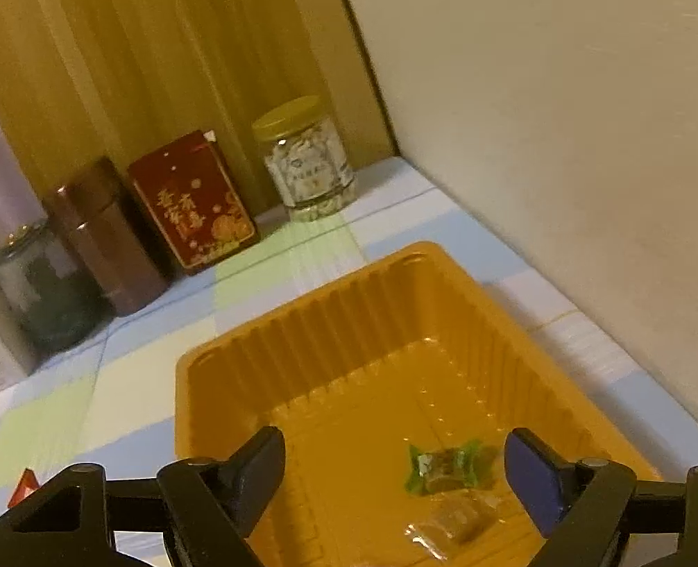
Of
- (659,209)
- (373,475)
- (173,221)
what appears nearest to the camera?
(659,209)

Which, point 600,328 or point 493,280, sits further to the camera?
point 493,280

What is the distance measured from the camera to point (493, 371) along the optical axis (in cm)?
29.6

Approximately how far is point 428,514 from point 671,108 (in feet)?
0.789

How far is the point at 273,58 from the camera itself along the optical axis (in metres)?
0.646

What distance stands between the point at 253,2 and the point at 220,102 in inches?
5.61

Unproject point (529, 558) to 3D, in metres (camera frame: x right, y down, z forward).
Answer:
(0.089, 0.138, 0.224)

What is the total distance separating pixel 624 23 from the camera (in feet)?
0.611

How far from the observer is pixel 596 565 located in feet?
0.187

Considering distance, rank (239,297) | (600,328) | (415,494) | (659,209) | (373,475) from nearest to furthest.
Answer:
1. (659,209)
2. (415,494)
3. (373,475)
4. (600,328)
5. (239,297)

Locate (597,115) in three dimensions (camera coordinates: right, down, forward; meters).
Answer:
(0.129, -0.091, 0.242)

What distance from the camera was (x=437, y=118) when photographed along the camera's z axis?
0.515 m

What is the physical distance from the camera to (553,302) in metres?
0.378

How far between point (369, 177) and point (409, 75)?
0.185 meters

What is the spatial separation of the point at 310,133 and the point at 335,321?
1.016 feet

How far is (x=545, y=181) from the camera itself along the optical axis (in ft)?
1.115

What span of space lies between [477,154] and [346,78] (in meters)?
0.307

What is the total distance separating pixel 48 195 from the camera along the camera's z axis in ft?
1.907

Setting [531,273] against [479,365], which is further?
[531,273]

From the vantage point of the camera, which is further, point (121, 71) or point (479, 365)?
point (121, 71)

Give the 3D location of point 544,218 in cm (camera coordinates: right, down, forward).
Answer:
(14.4, -4.9, 36.5)

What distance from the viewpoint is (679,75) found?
16.8 cm

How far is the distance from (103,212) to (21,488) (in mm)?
346
